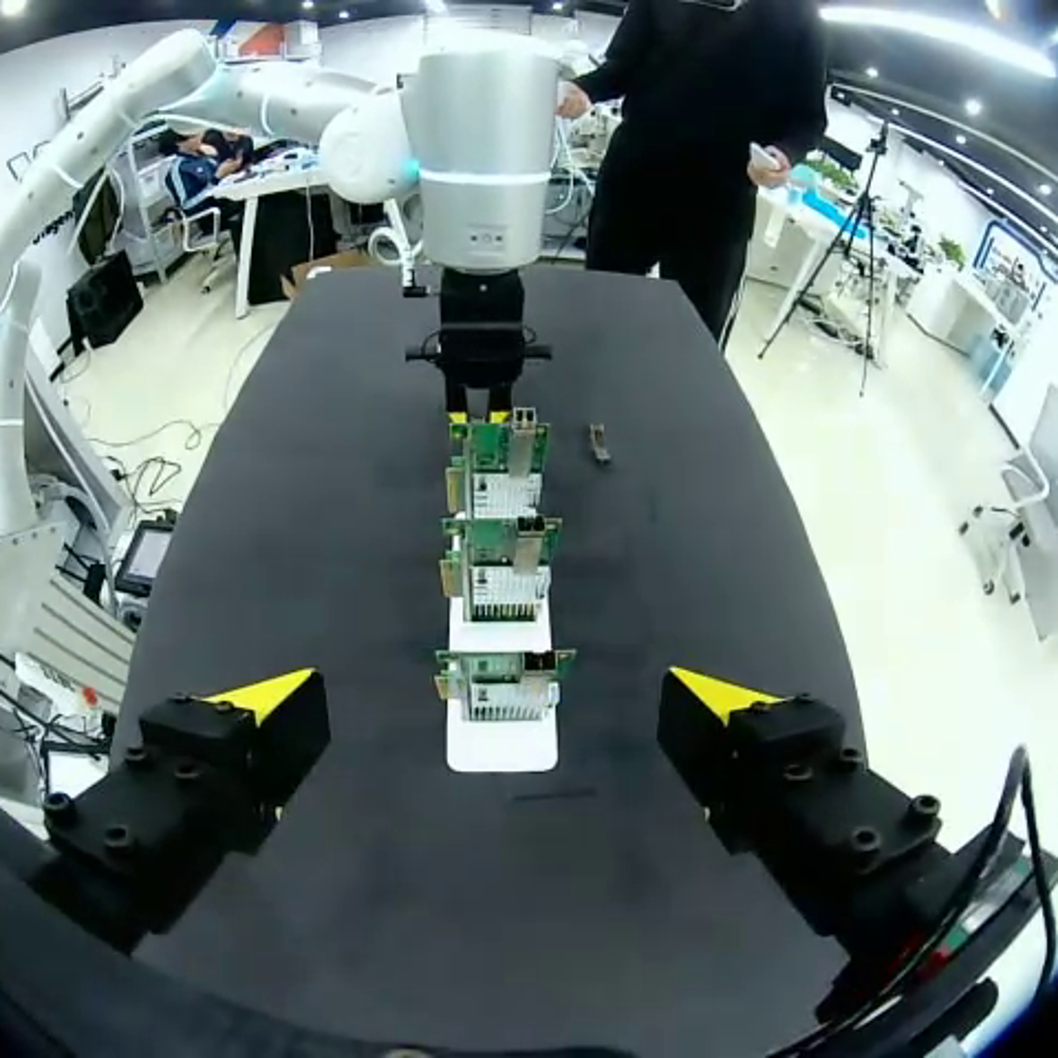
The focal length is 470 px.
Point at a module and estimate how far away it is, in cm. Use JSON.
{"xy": [494, 567], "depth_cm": 28.2}
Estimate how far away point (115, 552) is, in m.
0.864
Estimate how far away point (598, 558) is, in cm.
40.6
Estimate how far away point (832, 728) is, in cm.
6.4
